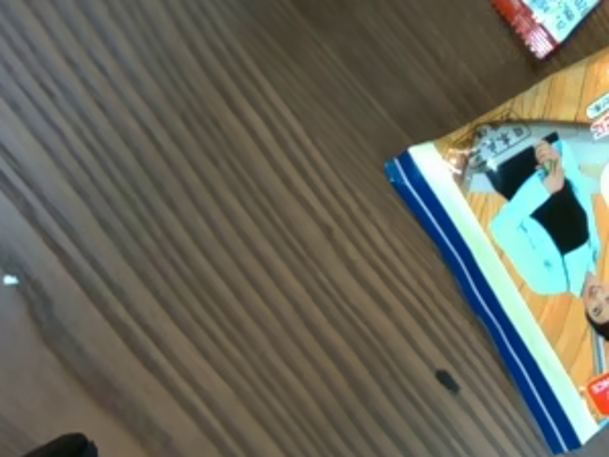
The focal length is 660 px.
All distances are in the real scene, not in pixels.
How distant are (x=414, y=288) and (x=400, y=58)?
0.09 meters

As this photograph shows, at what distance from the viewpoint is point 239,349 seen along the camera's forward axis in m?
0.26

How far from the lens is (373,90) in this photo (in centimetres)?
25.2

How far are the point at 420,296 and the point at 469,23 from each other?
10.9 cm

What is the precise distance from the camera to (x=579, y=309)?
23.7cm

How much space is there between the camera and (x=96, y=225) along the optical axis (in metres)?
0.26

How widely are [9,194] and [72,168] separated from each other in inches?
0.89

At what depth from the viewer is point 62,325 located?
26.0 centimetres

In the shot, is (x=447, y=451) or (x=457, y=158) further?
(x=447, y=451)

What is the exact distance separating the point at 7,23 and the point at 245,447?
0.572ft

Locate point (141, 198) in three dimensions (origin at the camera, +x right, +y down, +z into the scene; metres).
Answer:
(-0.057, -0.011, 0.255)

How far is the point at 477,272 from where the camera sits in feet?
0.80

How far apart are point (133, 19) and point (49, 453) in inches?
7.29

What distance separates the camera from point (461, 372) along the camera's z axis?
26.9 cm

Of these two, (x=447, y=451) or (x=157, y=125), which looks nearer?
(x=157, y=125)

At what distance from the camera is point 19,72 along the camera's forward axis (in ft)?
0.81

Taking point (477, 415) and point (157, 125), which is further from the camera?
point (477, 415)

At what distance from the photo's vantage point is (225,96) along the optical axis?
250 millimetres

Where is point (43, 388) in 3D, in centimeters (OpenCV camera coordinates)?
(-9.3, 5.9, 26.2)

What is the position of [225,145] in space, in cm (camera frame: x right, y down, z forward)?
(-2.7, -3.0, 25.3)

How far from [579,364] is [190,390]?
0.491ft
